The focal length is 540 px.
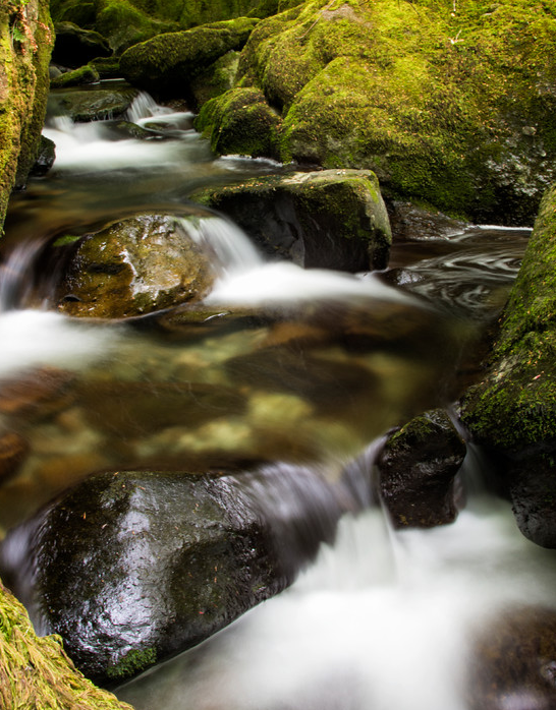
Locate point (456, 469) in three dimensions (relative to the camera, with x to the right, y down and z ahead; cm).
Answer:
(101, 65, 312)

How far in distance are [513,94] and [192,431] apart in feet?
19.7

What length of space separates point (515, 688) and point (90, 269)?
14.0ft

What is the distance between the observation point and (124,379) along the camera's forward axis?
390cm

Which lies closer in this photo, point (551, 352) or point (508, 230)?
point (551, 352)

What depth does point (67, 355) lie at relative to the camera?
13.8 feet

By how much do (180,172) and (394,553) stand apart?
20.3ft

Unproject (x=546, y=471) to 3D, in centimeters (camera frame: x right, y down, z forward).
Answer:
(140, 61, 288)

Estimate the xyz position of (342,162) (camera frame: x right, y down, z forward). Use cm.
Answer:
(81, -242, 676)

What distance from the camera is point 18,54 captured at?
464 cm

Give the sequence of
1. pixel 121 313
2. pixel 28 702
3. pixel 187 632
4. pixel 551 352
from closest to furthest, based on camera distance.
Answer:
1. pixel 28 702
2. pixel 187 632
3. pixel 551 352
4. pixel 121 313

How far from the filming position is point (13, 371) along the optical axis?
3933mm

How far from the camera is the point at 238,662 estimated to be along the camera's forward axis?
8.40 ft

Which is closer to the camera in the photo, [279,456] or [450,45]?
[279,456]

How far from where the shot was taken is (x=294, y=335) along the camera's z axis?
181 inches

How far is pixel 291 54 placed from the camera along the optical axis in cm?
774

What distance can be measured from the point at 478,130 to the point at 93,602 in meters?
6.57

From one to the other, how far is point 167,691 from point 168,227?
12.8ft

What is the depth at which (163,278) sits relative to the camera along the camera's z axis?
4.93m

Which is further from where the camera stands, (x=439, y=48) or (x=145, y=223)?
(x=439, y=48)

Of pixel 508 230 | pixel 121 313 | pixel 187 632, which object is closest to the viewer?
pixel 187 632

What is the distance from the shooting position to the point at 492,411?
317 centimetres

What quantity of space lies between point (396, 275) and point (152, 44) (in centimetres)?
874
